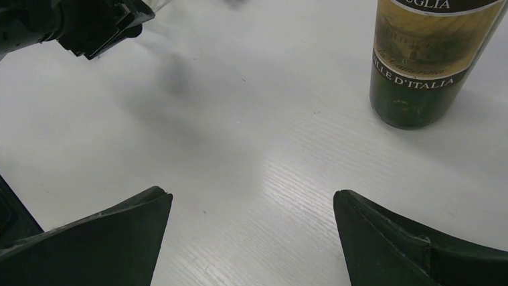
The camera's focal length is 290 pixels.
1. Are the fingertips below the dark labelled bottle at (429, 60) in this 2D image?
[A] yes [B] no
A
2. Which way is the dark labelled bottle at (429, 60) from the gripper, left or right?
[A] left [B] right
B
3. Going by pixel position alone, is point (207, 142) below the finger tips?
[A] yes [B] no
B
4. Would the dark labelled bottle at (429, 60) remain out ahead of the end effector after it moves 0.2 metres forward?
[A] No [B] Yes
A
